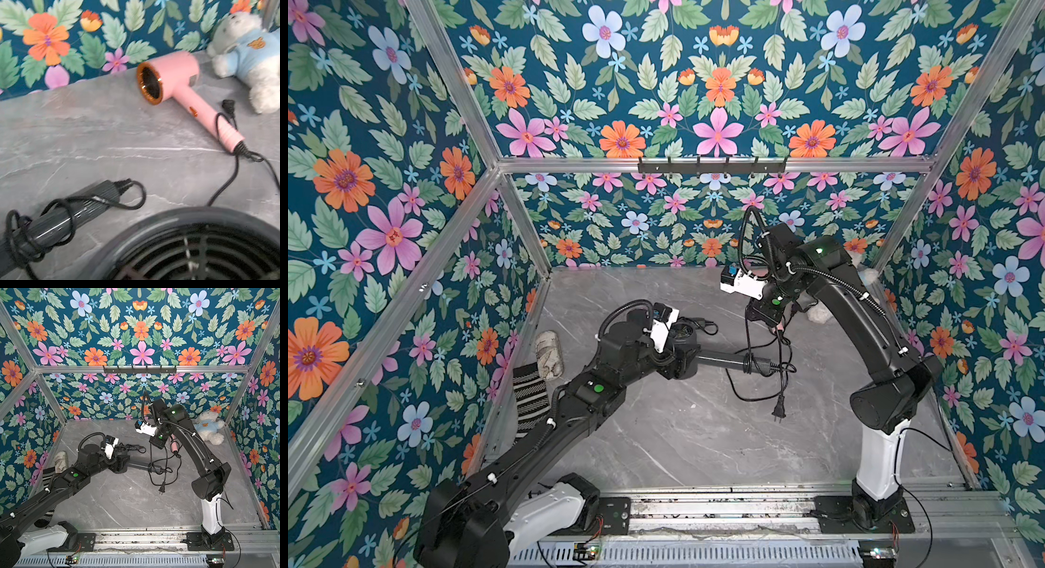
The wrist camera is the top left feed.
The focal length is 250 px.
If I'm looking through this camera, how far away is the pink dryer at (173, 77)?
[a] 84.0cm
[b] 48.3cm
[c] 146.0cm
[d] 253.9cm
b
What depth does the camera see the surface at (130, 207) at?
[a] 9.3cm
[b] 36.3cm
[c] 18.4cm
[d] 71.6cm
b
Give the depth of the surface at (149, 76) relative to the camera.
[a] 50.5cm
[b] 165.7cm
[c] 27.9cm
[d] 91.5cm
a
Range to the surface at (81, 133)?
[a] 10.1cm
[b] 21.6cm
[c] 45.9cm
c
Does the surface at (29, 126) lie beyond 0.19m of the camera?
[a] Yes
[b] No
a
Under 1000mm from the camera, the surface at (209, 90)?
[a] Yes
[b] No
a
